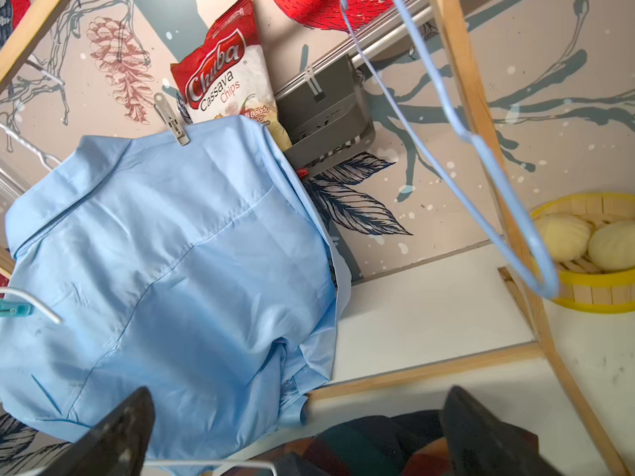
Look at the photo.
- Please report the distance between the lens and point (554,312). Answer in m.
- The depth is 0.449 metres.
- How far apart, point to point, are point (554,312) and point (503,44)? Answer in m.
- I'd say 0.378 metres.
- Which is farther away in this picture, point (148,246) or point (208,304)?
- Point (208,304) is further.
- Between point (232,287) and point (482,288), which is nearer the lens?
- Point (232,287) is nearer.
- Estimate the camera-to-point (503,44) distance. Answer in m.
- 0.458 metres.
